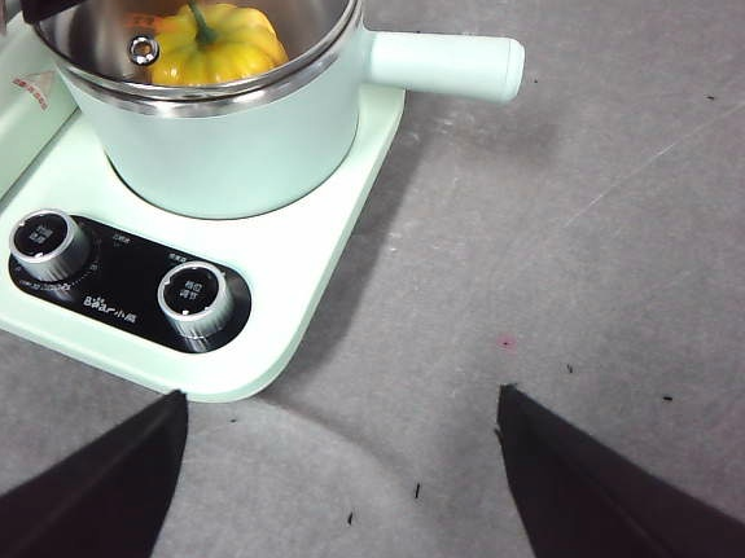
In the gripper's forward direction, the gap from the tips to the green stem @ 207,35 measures 237 mm.
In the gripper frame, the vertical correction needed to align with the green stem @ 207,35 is 74 mm up.
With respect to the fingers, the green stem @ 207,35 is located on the left.
